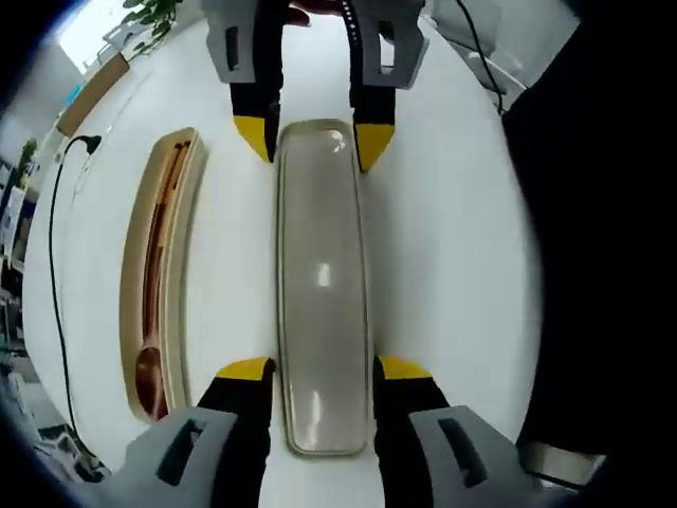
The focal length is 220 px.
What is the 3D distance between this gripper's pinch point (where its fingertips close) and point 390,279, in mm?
53

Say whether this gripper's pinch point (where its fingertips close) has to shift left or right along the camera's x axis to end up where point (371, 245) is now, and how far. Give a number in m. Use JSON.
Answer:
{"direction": "right", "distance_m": 0.027}

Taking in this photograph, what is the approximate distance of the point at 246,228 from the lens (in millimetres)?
136

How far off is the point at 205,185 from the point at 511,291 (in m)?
0.243

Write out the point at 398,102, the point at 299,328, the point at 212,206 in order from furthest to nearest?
1. the point at 398,102
2. the point at 212,206
3. the point at 299,328

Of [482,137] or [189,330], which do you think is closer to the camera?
[189,330]

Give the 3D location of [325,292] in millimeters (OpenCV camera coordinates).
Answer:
(-3, 20, 121)

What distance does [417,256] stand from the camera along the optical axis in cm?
13.2

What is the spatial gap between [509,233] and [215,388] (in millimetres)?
209

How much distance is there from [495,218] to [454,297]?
7.5 cm

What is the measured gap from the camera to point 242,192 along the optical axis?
142 millimetres

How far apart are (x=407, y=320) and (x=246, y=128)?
150mm

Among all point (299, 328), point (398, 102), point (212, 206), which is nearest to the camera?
point (299, 328)

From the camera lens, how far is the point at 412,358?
119 mm

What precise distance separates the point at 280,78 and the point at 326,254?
0.349 feet

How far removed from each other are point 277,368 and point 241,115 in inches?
5.75

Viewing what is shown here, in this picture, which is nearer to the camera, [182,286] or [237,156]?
[182,286]

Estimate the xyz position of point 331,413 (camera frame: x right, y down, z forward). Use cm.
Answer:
(0.0, 8.7, 10.3)

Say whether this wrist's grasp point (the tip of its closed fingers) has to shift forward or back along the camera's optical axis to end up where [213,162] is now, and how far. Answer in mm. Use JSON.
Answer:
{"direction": "forward", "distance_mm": 24}

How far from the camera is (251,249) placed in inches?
5.24

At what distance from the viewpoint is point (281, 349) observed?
114 mm

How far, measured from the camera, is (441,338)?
0.398 ft

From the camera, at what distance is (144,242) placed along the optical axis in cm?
12.5

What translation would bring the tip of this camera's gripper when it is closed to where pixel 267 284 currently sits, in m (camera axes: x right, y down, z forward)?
(-0.036, -0.034, 0.005)

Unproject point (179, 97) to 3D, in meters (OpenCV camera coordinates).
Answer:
(-0.190, -0.198, 0.177)

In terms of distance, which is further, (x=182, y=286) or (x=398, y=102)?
(x=398, y=102)

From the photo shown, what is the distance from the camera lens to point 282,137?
0.147 m
